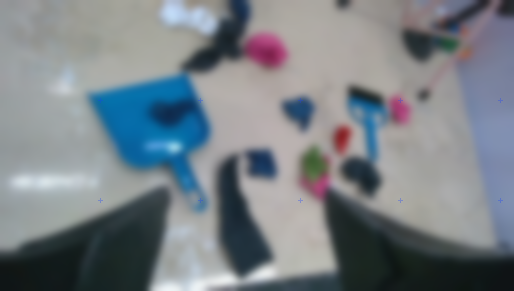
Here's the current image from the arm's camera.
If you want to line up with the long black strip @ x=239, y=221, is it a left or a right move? The lateral correction needed for the long black strip @ x=239, y=221 is to the left.
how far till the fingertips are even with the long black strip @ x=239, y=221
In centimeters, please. The approach-axis offset between the TCP and the long black strip @ x=239, y=221 is 7.8 cm.
